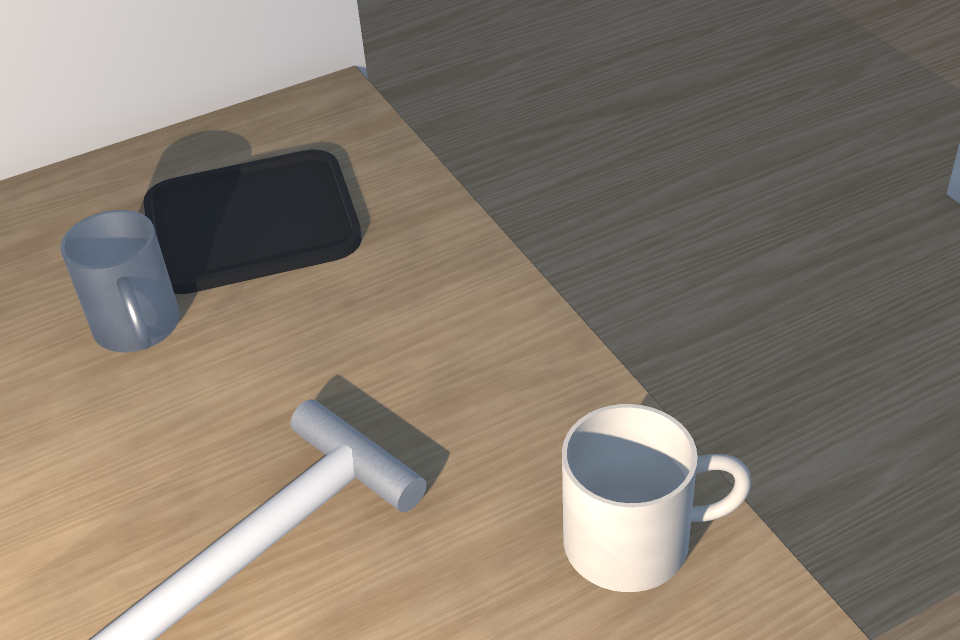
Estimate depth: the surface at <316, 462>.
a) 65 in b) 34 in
b)
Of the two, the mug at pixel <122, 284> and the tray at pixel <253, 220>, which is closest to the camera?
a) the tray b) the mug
b)
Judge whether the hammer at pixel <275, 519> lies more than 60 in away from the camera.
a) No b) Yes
a)
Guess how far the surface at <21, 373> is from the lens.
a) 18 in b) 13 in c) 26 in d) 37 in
d)
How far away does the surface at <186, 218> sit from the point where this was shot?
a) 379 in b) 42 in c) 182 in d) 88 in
b)
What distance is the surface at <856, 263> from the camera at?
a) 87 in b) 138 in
a)
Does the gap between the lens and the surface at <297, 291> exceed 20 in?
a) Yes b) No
a)
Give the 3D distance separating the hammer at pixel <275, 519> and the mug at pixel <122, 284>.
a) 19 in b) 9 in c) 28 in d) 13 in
b)
